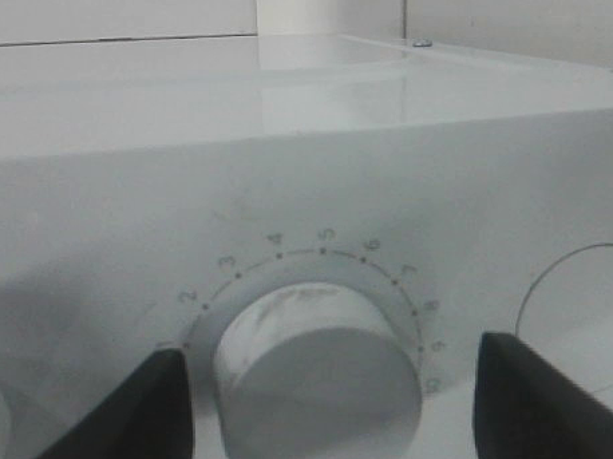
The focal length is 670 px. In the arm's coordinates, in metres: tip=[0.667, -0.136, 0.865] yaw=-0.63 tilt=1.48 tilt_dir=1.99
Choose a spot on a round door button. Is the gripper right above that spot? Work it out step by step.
Round door button: at (589, 316)
Where the gripper would land: (317, 390)
Error right in the image: about -0.011 m (as if seen from straight overhead; perspective puts the point's pixel right of the landing spot)
Error up in the image: about 0.014 m
Image right, in the arm's axes = (cos(yaw), sin(yaw)) = (cos(-0.63), sin(-0.63)) = (0.808, -0.589)
Image up, in the arm's axes = (-sin(yaw), cos(yaw)) = (0.589, 0.808)
Move = error right * image right + error up * image up = -0.011 * (0.808, -0.589) + 0.014 * (0.589, 0.808) = (-0.001, 0.018) m
New position = tip + move = (0.667, -0.136) + (-0.001, 0.018) = (0.666, -0.118) m
Distance to move = sqrt((-0.001)^2 + 0.018^2) = 0.018 m
Lined up (within 0.02 m)? 0.018 < 0.02, so yes
